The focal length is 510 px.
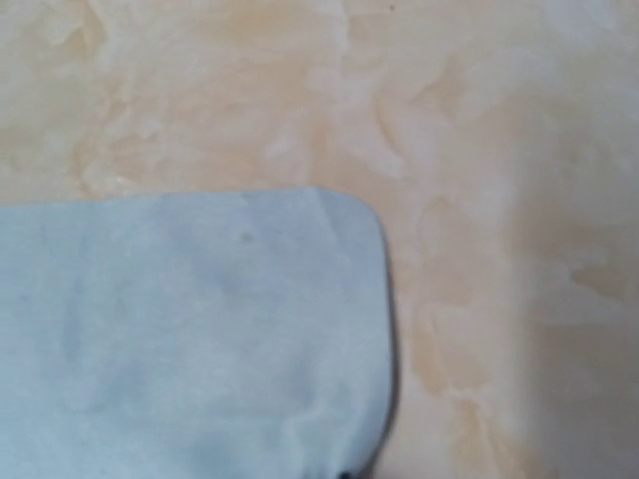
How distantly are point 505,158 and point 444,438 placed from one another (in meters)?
0.07

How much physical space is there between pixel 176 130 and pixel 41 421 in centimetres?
7.6

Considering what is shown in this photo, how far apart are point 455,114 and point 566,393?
72mm

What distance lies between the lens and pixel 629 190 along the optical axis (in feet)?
0.38

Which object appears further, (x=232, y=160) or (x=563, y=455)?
(x=232, y=160)

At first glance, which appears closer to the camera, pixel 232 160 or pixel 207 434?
pixel 207 434

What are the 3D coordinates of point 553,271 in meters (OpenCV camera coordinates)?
(0.055, 0.007, 0.111)

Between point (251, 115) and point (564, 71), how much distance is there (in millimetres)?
87

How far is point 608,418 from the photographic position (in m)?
0.10

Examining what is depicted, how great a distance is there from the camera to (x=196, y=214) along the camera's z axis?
0.12m

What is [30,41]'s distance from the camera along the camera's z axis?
134mm

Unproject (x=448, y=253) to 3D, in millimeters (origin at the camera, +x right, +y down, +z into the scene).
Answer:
(30, 3, 112)

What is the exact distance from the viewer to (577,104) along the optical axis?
125mm

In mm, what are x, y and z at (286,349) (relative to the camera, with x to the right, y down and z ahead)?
(-6, 23, 105)

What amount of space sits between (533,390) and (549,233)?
0.04 meters

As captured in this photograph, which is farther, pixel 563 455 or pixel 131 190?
pixel 131 190

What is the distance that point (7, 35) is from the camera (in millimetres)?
136

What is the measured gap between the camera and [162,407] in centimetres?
10.2

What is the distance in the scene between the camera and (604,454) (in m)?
0.10

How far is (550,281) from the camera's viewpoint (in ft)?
0.36

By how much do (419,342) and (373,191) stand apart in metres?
0.04
